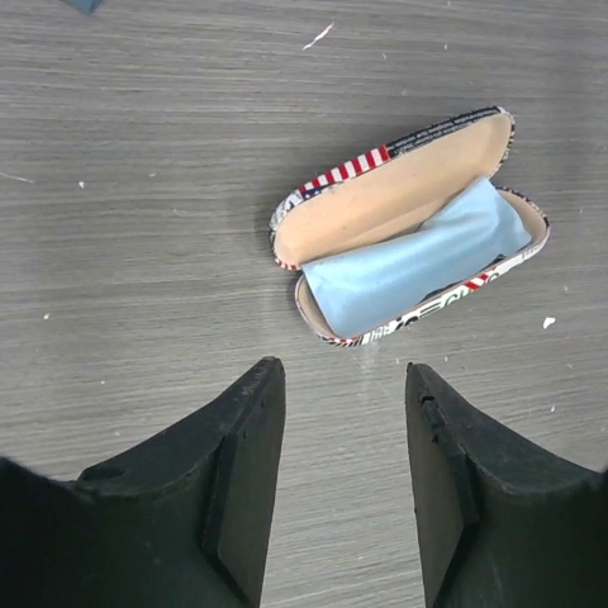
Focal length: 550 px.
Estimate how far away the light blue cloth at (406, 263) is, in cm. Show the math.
Real span ~ 13.6 cm
Edges: (320, 306), (514, 210)
Span in pixels = sqrt((514 - 320)**2 + (306 - 210)**2) = 216 px
Depth = focal length * real span / span in pixels = 550 * 13.6 / 216 = 34.6 cm
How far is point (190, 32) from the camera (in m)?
0.301
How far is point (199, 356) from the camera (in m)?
0.315
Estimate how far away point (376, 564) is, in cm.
35.8
